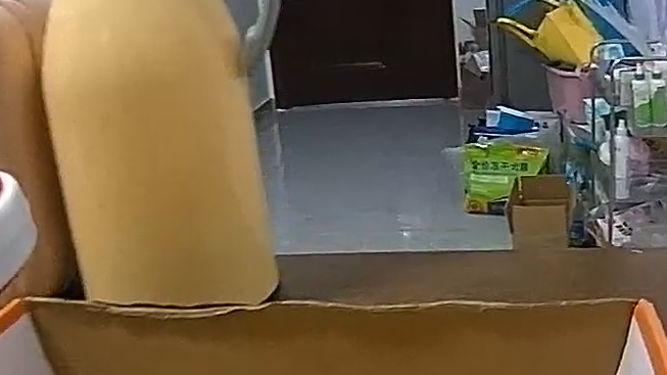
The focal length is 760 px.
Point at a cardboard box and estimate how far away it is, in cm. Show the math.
Location: (541, 202)
Opposite edges: (508, 211), (571, 211)
Span in the image = 571 - 508 = 63 px
Physical span ≈ 18.1 cm
Depth = focal length · physical span / span in the image = 760 · 18.1 / 63 = 218.3 cm
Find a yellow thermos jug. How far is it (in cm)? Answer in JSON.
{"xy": [150, 120], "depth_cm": 45.7}
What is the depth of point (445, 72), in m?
4.537
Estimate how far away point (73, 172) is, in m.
0.482
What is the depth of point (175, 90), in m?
0.456
